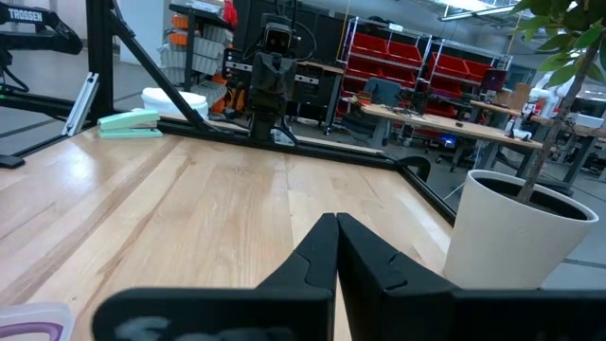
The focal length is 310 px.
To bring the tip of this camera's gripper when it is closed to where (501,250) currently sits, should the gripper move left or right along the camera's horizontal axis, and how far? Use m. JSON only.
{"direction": "right", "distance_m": 0.204}

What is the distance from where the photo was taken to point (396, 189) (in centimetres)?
67.3

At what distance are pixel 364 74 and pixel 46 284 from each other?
4.750 meters

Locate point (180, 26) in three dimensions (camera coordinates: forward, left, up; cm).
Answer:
(245.6, 100.3, 117.9)

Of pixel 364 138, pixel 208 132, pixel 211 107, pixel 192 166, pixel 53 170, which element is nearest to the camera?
pixel 53 170

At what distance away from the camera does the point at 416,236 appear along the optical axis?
1.618ft

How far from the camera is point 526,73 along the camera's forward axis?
4593mm

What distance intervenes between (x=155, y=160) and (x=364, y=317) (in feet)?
1.866

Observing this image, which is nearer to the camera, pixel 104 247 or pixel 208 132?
pixel 104 247

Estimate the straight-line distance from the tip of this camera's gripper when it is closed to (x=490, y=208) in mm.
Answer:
293

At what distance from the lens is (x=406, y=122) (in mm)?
2503

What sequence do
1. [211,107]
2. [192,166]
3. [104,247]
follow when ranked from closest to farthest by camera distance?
[104,247], [192,166], [211,107]

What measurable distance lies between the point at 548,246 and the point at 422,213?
0.273 metres

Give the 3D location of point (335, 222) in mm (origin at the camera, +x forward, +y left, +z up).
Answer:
(97, -10, -16)

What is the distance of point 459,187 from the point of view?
334.1 centimetres

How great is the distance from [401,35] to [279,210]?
4.868 meters

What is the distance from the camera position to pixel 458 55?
15.794 ft

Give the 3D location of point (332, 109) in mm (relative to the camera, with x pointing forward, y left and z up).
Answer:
(4553, -420, 944)

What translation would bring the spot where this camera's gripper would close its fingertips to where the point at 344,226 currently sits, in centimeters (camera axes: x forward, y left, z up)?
(-1.7, -0.1, 0.2)

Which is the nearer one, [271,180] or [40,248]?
[40,248]

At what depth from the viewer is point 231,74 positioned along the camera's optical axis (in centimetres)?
56.6

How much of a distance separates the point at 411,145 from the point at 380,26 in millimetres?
1852

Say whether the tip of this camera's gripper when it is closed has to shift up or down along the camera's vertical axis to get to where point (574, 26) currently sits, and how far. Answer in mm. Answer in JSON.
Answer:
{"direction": "up", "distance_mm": 170}

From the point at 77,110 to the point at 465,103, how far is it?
4.453 m

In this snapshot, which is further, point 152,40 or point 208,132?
point 152,40

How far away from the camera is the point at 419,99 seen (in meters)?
3.013

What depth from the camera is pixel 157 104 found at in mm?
2084
